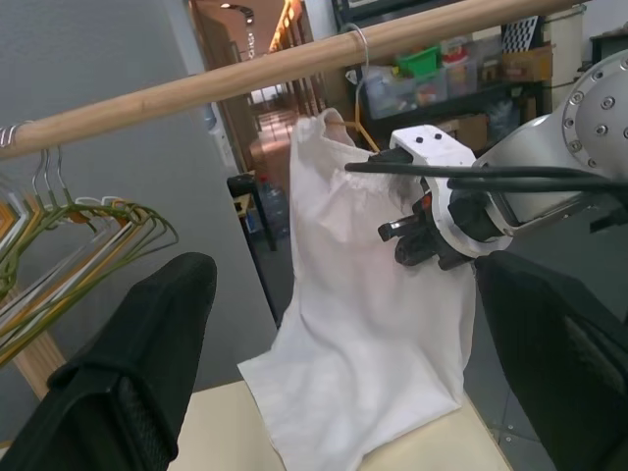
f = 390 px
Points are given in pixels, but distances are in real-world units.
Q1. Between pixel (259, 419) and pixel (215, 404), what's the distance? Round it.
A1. 6 cm

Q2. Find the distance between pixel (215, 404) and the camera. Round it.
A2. 41 cm

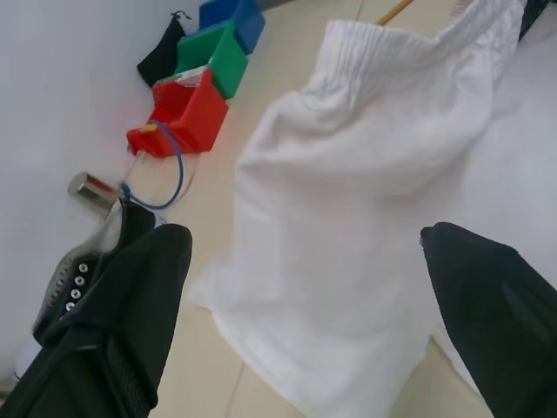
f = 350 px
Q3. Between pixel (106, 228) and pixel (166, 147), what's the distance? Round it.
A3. 17 cm

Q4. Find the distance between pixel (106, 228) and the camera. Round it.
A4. 48 cm

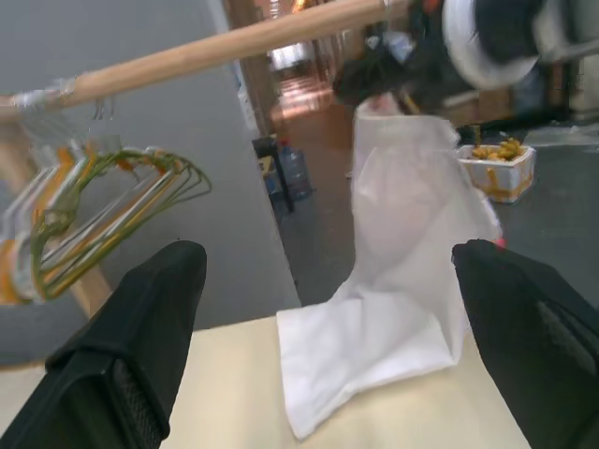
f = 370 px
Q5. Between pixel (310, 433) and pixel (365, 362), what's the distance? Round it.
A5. 9 cm

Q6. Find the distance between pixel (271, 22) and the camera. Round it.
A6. 31 cm

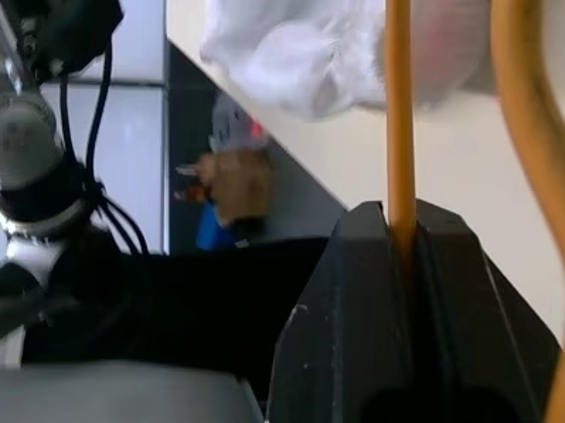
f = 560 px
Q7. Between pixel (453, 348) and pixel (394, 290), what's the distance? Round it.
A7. 1 cm

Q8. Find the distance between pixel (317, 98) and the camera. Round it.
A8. 21 cm

